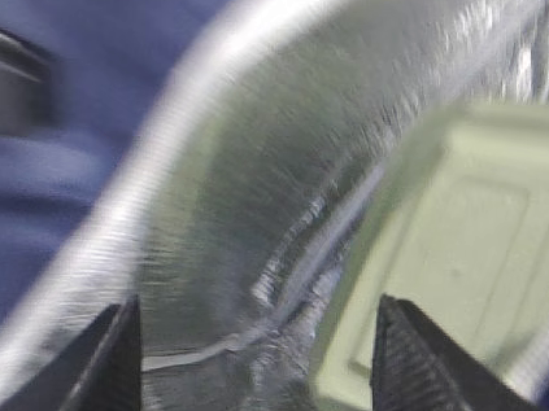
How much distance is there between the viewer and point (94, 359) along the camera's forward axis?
0.093m

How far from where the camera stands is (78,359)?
9.3 centimetres

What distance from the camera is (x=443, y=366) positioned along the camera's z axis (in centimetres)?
9.1

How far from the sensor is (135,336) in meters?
0.111

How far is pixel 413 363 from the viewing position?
9.6 cm

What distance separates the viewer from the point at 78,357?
0.309ft

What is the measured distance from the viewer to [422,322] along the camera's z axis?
106 mm
